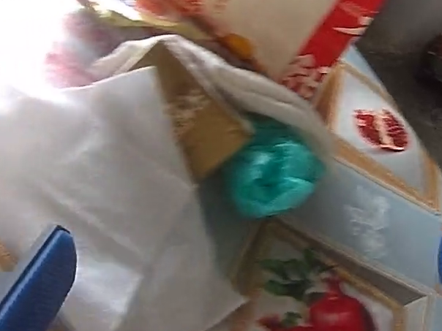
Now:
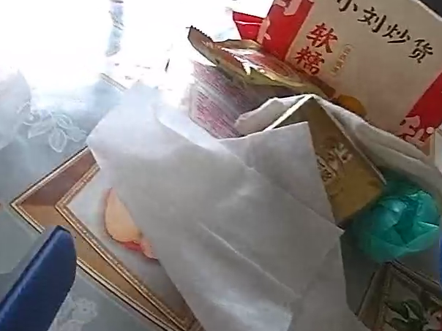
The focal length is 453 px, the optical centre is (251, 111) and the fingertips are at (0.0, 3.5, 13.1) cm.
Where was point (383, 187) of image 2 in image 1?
[249, 136]
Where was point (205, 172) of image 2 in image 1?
[47, 125]
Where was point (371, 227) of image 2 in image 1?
[236, 181]
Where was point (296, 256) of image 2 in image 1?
[144, 214]
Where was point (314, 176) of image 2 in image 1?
[160, 126]
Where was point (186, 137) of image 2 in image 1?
[25, 90]
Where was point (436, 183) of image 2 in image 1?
[313, 131]
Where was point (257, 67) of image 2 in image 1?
[121, 8]
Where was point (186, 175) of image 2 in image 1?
[26, 129]
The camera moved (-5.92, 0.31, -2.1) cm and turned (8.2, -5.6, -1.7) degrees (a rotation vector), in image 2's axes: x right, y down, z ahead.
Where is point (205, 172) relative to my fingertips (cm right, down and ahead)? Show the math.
In image 1: (47, 125)
Lens distortion: too large to triangulate
Depth by eye ≈ 24.1 cm
Right of the camera = (x − centre x) × depth ÷ focal length = (205 − 251) × 24.1 ÷ 453 = -2.4 cm
Down from the camera = (y − centre y) × depth ÷ focal length = (172 − 111) × 24.1 ÷ 453 = 3.2 cm
From the fingertips = (right, down, depth) − fingertips = (-2.4, 3.2, 24.1) − (0.0, 3.5, 13.1) = (-2.4, -0.3, 11.0) cm
Would closing now pinch that exact spot? no
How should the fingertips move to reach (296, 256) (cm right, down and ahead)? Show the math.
In image 1: (144, 214)
Lens distortion: small
Without the rotation = (144, 214) rotated by (-8.2, 5.6, 1.7) degrees = (182, 280)
Disparity in x = 182 − 296 = -114 px
Pixels from centre = 182 − 251 = -69 px
Depth = (focal length × move right − pixels from centre × move ahead) ÷ disparity = (453 × (-5.92) − (-69) × (-2.1)) ÷ (-114) = (-2681.76 − 144.9) ÷ (-114) = -2826.66 ÷ (-114) = 24.8 cm
Right of the camera ≈ 2.5 cm
Down from the camera ≈ 8.3 cm
From the fingertips = (right, down, depth) − fingertips = (2.5, 8.3, 24.8) − (0.0, 3.5, 13.1) = (2.5, 4.8, 11.7) cm
Would closing now pinch that exact spot? no
